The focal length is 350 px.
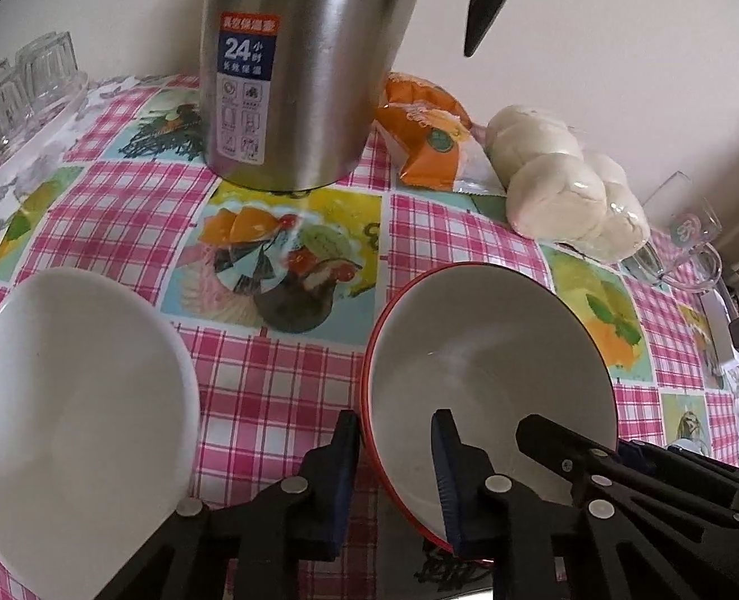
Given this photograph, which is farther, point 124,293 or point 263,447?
point 263,447

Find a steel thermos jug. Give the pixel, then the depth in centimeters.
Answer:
(305, 58), 14.4 centimeters

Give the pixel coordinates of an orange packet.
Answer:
[429,138]

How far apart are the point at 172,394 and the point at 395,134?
23.1cm

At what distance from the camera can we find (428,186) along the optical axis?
0.785 feet

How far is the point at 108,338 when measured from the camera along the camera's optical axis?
0.328ft

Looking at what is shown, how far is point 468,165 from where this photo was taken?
23.6 cm

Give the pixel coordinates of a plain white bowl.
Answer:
(69, 423)

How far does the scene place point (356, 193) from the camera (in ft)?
0.768

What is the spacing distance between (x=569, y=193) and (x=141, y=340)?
0.258 meters

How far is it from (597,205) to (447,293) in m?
0.173

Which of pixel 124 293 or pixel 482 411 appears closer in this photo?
pixel 124 293

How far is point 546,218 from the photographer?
0.750 ft

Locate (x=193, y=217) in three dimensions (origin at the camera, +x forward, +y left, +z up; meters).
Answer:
(0.191, 0.109, 0.053)

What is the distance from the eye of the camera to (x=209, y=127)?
0.186 metres

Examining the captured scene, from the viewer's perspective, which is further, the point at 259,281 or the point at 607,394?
the point at 259,281

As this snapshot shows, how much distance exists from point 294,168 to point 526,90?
0.302 metres

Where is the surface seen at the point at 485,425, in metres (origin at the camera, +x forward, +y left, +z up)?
(0.157, -0.058, -0.062)

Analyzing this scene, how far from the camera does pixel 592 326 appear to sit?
22.4cm

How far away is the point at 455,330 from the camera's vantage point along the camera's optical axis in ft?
0.513

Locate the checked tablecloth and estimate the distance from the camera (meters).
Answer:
(282, 373), 0.158 meters
